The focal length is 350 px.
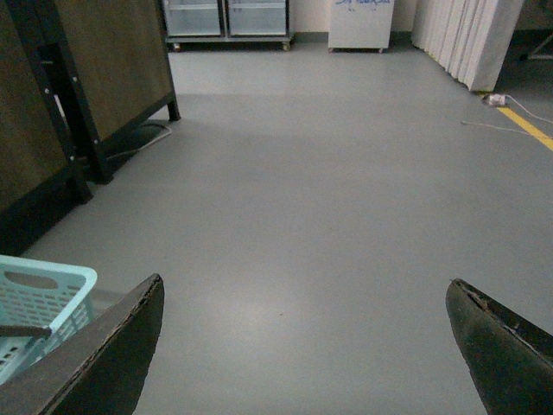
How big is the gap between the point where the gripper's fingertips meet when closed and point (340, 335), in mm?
639

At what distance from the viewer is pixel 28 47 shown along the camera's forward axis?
0.875 metres

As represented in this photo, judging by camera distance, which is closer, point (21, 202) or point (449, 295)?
point (449, 295)

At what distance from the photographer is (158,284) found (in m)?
0.094

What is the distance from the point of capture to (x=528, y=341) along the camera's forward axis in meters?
0.072

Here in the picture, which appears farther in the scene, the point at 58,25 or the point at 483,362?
the point at 58,25

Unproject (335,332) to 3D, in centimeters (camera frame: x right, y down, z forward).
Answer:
(11.9, 24.4, 69.3)

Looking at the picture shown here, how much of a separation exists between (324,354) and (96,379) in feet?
2.124

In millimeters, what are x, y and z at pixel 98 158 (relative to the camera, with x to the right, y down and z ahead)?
(-594, -177, 1142)

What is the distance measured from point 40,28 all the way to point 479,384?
1.183 meters

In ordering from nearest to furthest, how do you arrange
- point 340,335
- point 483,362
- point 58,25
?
point 483,362, point 340,335, point 58,25

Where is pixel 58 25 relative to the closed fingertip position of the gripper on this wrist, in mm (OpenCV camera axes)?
(-617, -542, 850)

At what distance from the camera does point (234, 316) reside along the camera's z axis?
0.732m

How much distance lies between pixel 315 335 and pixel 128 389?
2.147 ft

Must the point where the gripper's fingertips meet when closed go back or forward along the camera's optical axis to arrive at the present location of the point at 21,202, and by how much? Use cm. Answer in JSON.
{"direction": "forward", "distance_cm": 77.1}

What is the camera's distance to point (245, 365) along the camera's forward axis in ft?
2.101

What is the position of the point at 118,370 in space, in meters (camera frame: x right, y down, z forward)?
(-0.035, 0.035, 0.076)

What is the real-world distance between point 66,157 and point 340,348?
36.58 inches

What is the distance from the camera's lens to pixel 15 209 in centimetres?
85.9

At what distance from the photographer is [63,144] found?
1.002m

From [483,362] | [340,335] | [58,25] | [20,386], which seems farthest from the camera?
[58,25]

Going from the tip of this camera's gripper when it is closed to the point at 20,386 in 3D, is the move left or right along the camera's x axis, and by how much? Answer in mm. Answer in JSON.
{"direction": "left", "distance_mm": 53}

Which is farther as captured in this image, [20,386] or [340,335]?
[340,335]

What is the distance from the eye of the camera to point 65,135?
39.38 inches

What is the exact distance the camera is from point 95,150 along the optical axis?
1119 mm

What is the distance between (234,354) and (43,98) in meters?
0.844
